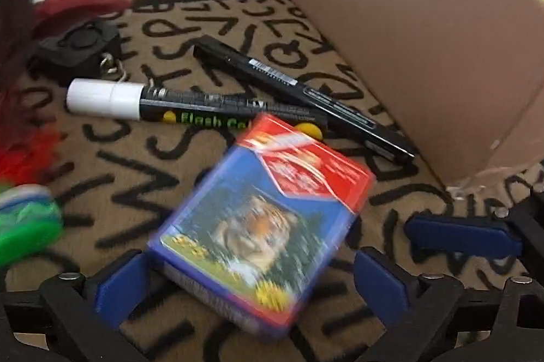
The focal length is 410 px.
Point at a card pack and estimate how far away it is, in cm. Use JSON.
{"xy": [262, 219], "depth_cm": 16.0}
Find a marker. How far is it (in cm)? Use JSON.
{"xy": [183, 110], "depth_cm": 20.6}
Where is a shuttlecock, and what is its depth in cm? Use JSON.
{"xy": [13, 224], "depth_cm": 12.8}
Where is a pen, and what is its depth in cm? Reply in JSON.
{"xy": [303, 94], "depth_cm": 22.4}
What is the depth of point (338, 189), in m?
0.173
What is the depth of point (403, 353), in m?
0.066
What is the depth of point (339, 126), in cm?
22.2
